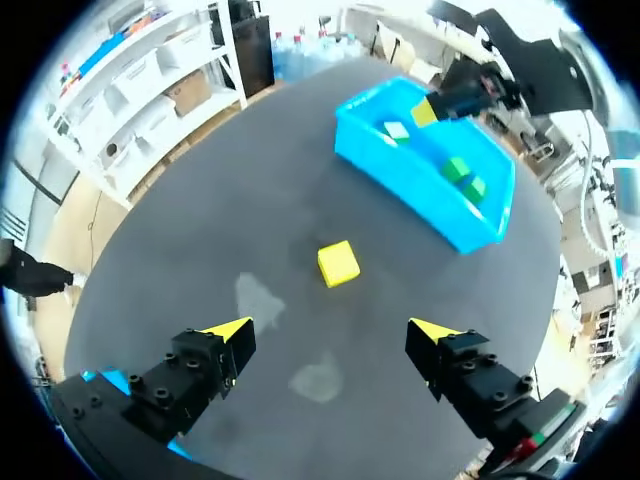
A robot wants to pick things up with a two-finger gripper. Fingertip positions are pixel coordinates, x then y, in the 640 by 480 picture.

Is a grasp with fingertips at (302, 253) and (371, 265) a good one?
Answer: Yes

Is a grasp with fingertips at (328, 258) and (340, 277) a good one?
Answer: No

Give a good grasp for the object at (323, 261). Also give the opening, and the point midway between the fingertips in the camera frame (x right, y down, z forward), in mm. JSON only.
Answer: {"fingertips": [[311, 276], [358, 258]], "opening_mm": 52, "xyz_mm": [6, 23, 212]}

